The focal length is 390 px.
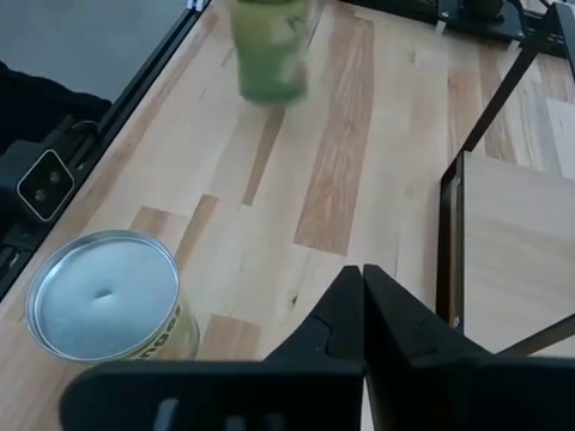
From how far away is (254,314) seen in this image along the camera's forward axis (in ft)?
0.96

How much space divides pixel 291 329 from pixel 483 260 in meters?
0.15

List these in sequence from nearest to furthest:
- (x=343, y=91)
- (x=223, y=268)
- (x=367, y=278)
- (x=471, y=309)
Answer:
(x=367, y=278) < (x=471, y=309) < (x=223, y=268) < (x=343, y=91)

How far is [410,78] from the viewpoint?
1.532ft

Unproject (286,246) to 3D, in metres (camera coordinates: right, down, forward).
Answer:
(0.000, 0.026, 0.326)

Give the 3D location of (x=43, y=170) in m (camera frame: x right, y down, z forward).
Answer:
(-0.176, -0.033, 0.296)

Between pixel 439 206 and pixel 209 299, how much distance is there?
0.743ft

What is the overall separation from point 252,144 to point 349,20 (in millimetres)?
269

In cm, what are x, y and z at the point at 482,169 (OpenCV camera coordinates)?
(17.4, -4.1, 33.2)

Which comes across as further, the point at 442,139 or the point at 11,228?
the point at 442,139

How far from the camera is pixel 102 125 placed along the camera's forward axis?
1.251 ft

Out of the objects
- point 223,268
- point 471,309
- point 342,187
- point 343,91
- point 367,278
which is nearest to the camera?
point 367,278

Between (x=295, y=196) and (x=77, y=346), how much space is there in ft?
0.70

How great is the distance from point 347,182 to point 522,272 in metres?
0.17

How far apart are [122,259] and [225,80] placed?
0.927 ft

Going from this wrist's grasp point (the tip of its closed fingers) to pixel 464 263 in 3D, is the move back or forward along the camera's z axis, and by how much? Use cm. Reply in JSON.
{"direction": "forward", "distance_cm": 17.1}

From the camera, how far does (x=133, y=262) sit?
207 mm

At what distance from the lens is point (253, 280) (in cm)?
30.7

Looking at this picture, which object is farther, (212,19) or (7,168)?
(212,19)

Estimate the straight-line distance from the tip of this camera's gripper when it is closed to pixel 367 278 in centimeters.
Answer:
1.5

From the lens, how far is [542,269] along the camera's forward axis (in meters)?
0.28

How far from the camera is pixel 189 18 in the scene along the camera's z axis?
0.49 meters

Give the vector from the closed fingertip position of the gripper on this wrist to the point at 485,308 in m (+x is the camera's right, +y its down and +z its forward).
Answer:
(0.120, 0.046, 0.152)

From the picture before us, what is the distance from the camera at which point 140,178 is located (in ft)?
1.16

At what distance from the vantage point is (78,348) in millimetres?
182

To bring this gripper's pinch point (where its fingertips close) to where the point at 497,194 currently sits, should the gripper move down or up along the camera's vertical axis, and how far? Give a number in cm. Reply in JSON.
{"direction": "up", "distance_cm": 3.7}

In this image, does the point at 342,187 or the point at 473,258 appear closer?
the point at 473,258
